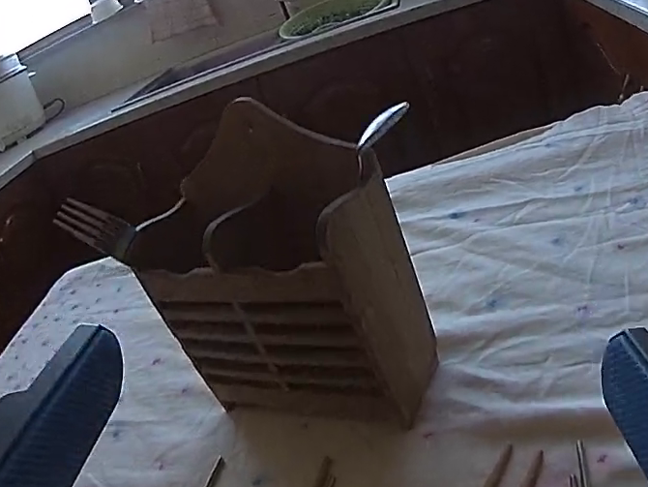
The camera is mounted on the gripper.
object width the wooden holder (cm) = 18.4
